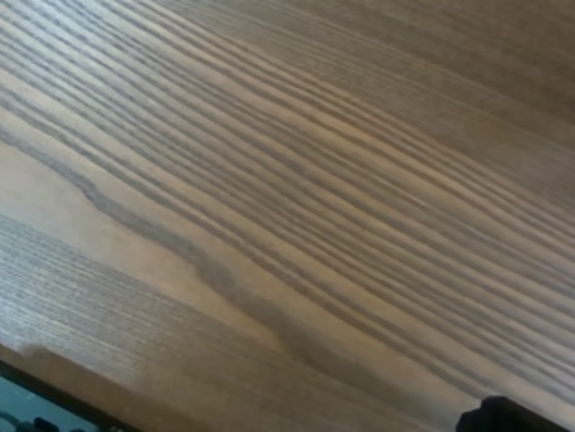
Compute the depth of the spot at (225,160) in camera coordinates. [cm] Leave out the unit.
34.5
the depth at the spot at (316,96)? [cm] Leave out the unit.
34.8
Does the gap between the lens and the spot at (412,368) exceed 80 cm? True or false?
False.
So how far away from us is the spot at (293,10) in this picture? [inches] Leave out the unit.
13.5
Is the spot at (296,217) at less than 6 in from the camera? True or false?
False.
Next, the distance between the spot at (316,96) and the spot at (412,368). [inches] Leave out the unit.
6.6
